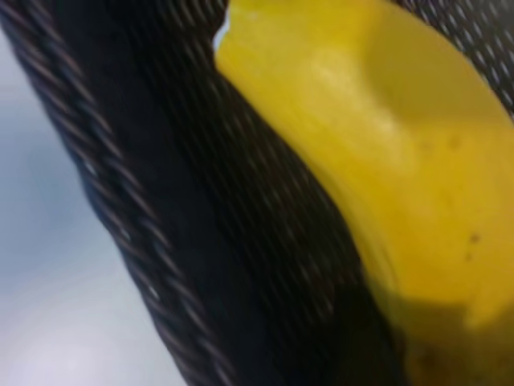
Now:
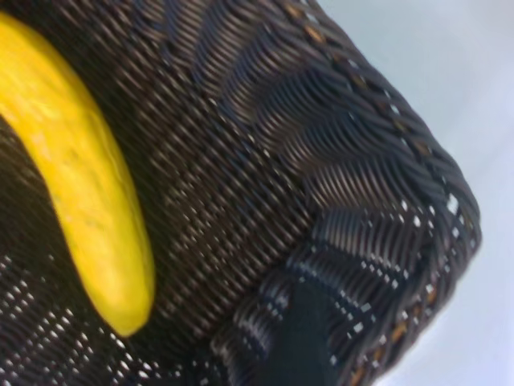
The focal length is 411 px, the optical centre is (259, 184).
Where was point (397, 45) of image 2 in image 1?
out of view
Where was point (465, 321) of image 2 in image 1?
out of view
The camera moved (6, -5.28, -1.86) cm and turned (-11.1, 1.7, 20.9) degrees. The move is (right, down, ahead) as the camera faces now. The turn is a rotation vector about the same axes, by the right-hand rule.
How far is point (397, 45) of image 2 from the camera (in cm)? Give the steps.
In image 1: out of view, so can't triangulate
Depth by eye ~ 27.8 cm
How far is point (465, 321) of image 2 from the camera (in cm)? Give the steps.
In image 1: out of view, so can't triangulate
Depth by eye ~ 28.6 cm
